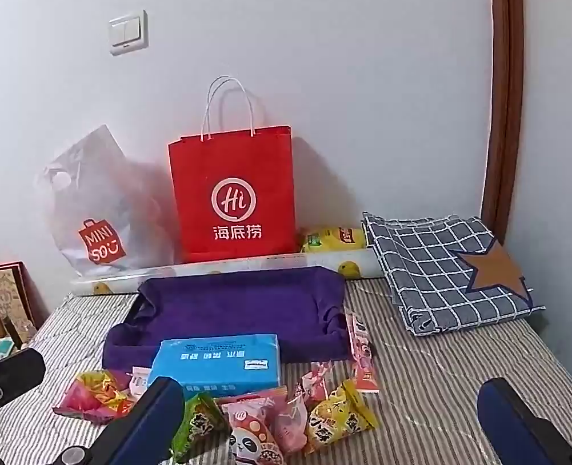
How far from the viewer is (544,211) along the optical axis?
562 mm

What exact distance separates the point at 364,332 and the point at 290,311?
0.15 meters

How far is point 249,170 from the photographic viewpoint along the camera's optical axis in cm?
62.6

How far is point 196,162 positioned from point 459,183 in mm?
574

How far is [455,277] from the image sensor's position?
22.12 inches

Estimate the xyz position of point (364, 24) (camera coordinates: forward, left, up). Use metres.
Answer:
(0.611, -0.142, 0.427)

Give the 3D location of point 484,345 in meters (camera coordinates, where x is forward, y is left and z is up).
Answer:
(0.438, -0.291, -0.162)

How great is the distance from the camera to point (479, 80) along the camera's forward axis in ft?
2.11

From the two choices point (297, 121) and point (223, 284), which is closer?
point (223, 284)

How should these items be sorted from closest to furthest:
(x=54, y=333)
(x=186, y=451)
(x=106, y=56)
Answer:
(x=186, y=451) < (x=54, y=333) < (x=106, y=56)

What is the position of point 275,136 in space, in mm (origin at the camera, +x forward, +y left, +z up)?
(595, 20, 167)

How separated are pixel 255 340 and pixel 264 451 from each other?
15.0 centimetres

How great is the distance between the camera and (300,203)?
76.7 centimetres

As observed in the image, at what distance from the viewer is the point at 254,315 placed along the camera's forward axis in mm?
558

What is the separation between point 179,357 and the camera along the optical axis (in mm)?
387

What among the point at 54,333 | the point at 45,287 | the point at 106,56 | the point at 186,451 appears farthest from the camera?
the point at 45,287

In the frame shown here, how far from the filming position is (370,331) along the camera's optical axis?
0.50m

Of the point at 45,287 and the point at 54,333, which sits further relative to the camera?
the point at 45,287

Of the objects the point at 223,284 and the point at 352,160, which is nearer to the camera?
the point at 223,284

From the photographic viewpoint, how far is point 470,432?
0.996 feet

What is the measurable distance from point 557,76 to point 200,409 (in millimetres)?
771

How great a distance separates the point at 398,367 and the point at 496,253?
34.3 centimetres

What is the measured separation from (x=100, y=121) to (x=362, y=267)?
0.64 m
